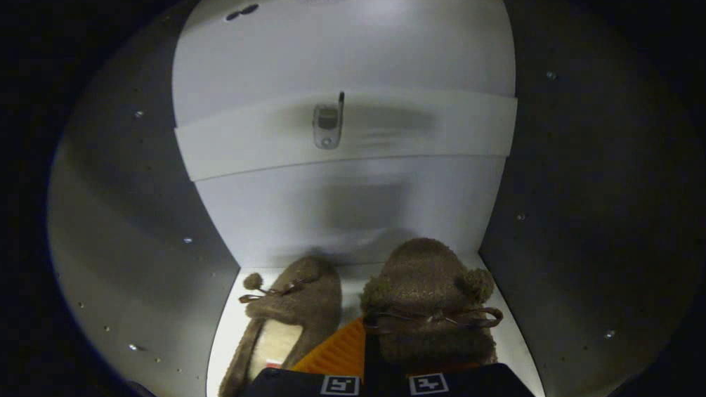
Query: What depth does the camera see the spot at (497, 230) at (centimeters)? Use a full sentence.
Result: The estimated depth of the spot at (497, 230) from the camera is 22.7 centimeters.
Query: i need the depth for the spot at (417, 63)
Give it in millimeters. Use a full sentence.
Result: From the viewpoint of this photo, the spot at (417, 63) is 162 millimeters away.
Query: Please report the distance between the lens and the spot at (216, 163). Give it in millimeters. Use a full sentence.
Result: Along the camera's viewing axis, the spot at (216, 163) is 211 millimeters out.
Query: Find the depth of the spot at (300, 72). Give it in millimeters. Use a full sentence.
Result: The spot at (300, 72) lies at roughly 169 millimeters from the camera.
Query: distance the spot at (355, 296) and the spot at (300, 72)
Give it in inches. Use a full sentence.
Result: The straight-line distance between the spot at (355, 296) and the spot at (300, 72) is 10.8 inches.
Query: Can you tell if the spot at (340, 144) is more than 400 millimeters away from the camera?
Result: Nope
